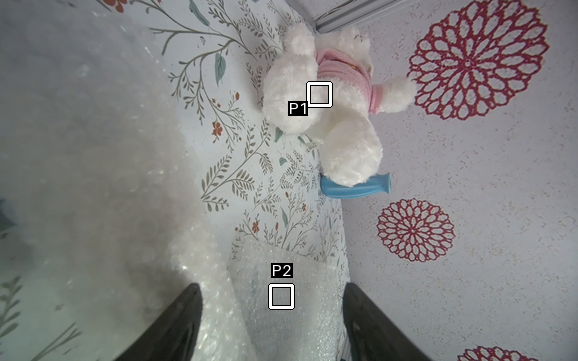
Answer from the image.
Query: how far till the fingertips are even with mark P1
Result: The forward offset of mark P1 from the gripper's fingertips along the gripper's axis is 0.183 meters.
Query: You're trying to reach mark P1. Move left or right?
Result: Horizontally, mark P1 is offset from the gripper to the right.
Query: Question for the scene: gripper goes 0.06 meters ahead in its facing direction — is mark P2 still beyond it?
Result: Yes.
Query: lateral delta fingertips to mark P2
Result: Compared with the fingertips, mark P2 sits off to the side by 0.008 meters to the right.
